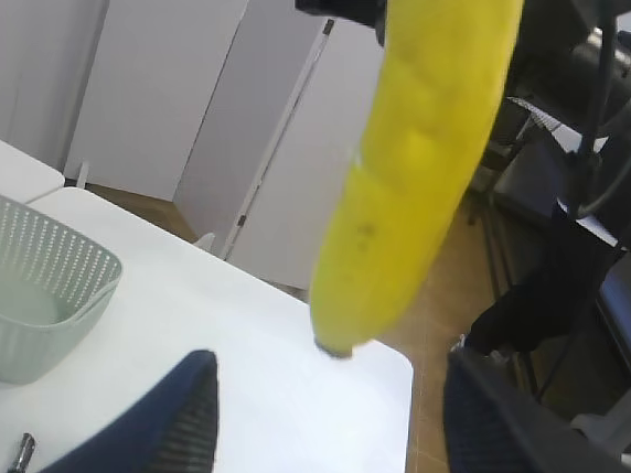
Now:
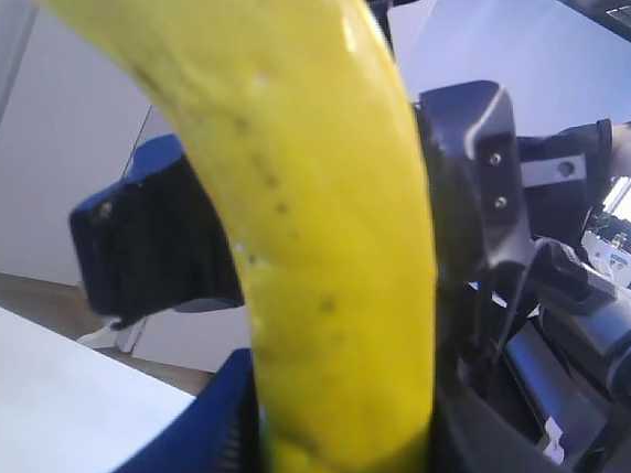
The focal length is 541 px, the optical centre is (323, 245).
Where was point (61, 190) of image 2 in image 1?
[157, 107]
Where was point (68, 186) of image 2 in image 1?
[164, 104]
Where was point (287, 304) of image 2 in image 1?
moved
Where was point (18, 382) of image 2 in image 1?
[141, 274]
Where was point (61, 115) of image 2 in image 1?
[155, 30]
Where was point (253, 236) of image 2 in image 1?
moved
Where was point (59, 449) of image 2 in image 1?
[181, 334]
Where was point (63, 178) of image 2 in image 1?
[159, 95]
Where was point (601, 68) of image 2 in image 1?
out of view
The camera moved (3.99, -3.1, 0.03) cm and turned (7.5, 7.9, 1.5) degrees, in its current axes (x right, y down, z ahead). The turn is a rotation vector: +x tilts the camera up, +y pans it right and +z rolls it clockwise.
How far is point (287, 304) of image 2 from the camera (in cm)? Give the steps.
Match in image 1: it moved, so can't triangulate
Estimated depth ≈ 7.9 cm
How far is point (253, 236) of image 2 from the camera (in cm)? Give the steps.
Match in image 1: it moved, so can't triangulate
Estimated depth ≈ 7.7 cm
